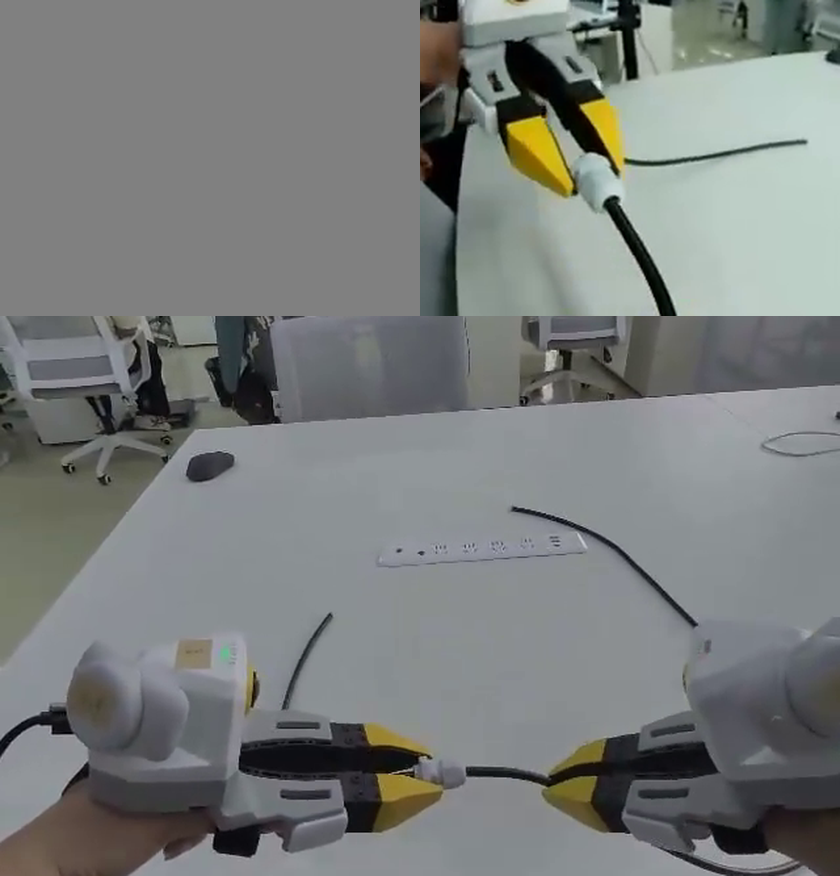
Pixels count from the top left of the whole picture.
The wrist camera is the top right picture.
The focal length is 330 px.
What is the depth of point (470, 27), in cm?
17.6
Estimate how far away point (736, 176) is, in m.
0.380
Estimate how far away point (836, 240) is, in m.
0.279
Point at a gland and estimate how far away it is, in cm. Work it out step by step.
Position in the image: (598, 187)
Endpoints: (577, 190), (615, 173)
Size in the image = sqrt((615 - 577)**2 + (190 - 173)**2) = 42 px
Actual size ~ 2.1 cm
Depth = focal length * actual size / size in the image = 330 * 2.1 / 42 = 16.5 cm
